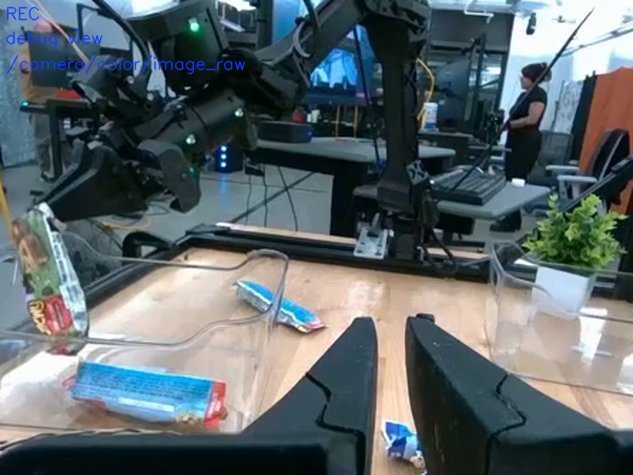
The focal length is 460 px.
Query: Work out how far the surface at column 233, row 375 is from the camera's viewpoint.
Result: I'd estimate 36.5 centimeters.
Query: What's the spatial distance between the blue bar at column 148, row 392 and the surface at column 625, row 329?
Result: Around 45.1 centimeters.
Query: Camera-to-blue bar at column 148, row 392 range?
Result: It's 36.6 centimeters away.
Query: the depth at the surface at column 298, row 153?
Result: 126.7 centimeters.
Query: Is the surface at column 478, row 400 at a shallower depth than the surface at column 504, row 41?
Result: Yes
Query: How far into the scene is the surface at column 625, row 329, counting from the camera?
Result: Maybe 44.3 centimeters.
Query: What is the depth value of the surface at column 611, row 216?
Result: The camera is 59.8 centimeters from the surface at column 611, row 216.
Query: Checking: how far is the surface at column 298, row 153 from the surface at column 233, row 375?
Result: The distance is about 96.3 centimeters.
